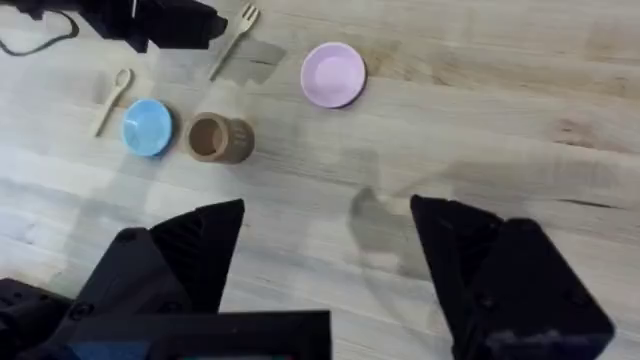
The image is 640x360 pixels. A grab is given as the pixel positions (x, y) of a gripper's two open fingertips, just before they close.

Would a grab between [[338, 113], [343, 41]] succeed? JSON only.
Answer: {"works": true}

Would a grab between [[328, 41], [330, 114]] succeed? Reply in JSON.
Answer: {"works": true}

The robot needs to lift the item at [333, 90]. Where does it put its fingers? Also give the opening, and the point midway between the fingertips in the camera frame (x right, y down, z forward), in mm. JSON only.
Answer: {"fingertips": [[305, 99], [365, 54]], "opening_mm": 90, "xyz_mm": [13, -119, 446]}

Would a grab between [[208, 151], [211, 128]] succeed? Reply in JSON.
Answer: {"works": false, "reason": "too_narrow"}

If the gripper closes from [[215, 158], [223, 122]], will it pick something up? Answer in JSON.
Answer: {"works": false, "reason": "too_narrow"}

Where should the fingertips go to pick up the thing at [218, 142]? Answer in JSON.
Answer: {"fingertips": [[214, 172], [229, 109]]}

